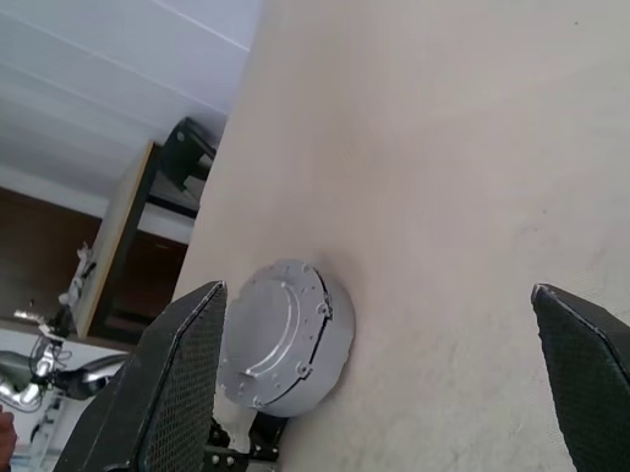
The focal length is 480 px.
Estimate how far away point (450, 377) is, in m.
0.230
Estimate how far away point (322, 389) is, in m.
0.289
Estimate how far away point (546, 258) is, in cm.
20.5
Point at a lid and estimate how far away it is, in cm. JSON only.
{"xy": [278, 322], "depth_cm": 29.5}
